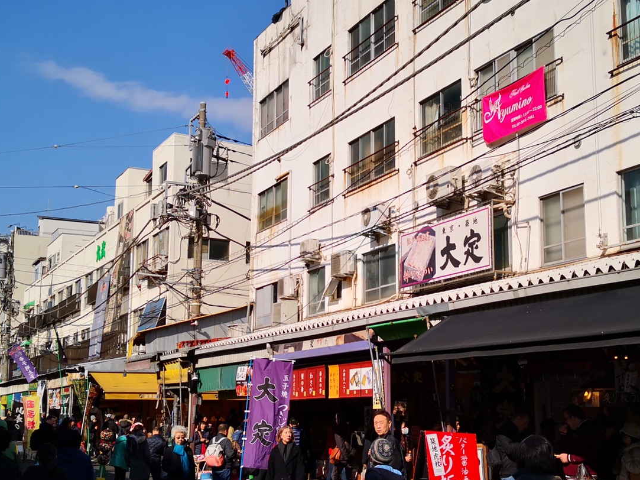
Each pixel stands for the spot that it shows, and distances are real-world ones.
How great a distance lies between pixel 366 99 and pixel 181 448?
435 inches

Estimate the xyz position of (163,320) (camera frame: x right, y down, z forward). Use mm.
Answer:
(-7157, 3711, 36795)

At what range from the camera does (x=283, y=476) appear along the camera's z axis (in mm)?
12723

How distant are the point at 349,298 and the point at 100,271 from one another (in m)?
32.4

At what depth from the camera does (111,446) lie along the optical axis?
2778 cm

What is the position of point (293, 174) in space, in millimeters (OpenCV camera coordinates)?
(-806, -2017, 24599)

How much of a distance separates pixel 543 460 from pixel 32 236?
79.4 m

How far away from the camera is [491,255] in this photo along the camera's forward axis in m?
15.1

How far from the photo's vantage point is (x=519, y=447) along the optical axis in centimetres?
541

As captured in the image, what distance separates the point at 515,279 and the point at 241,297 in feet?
77.5

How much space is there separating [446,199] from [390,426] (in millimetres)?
8777

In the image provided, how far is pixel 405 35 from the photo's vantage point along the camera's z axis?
19.7 metres

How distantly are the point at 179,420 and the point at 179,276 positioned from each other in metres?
10.8

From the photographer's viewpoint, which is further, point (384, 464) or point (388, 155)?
point (388, 155)

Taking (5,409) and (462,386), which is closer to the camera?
(462,386)

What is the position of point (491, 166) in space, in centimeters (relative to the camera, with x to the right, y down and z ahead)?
(349, -148, 1591)

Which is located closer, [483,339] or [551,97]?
[483,339]

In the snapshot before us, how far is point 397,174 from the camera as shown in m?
19.1

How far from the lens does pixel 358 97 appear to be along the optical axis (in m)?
21.5

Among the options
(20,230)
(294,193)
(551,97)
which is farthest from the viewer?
(20,230)

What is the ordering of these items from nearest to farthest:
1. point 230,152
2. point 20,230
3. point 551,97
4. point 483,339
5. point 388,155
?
1. point 483,339
2. point 551,97
3. point 388,155
4. point 230,152
5. point 20,230

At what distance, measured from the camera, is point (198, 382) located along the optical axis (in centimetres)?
2576

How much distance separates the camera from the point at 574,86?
14.2 meters
